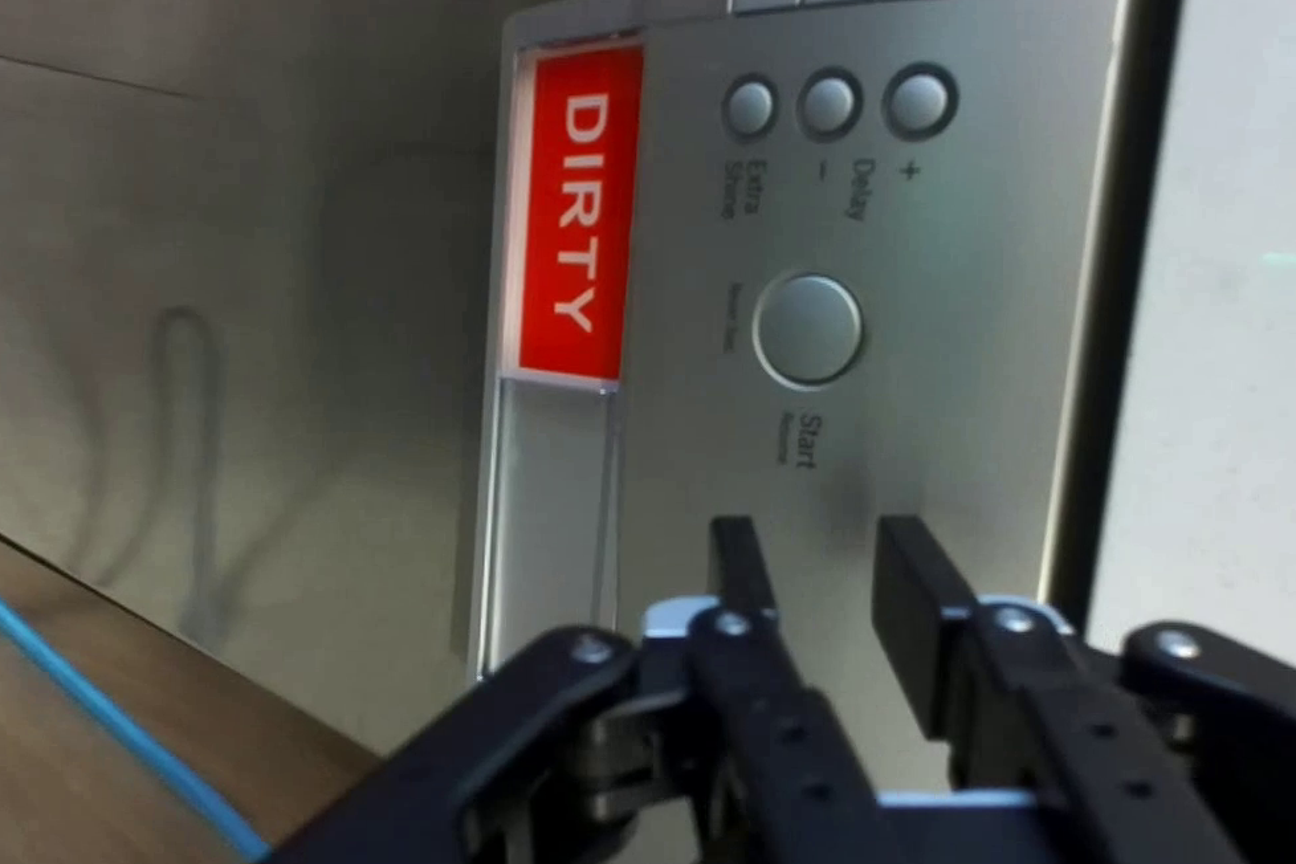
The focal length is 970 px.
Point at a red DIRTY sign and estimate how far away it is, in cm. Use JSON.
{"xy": [579, 211], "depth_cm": 23.1}
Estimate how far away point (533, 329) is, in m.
0.244
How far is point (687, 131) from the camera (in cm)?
20.2
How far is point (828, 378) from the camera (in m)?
0.190
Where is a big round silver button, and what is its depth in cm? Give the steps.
Position in the image: (809, 330)
Edge pixels: (807, 274), (807, 390)
Size in the image = 390 − 274 = 116 px
Real size ≈ 2.2 cm
Depth = focal length × real size ÷ size in the image = 970 × 2.2 ÷ 116 = 18.4 cm
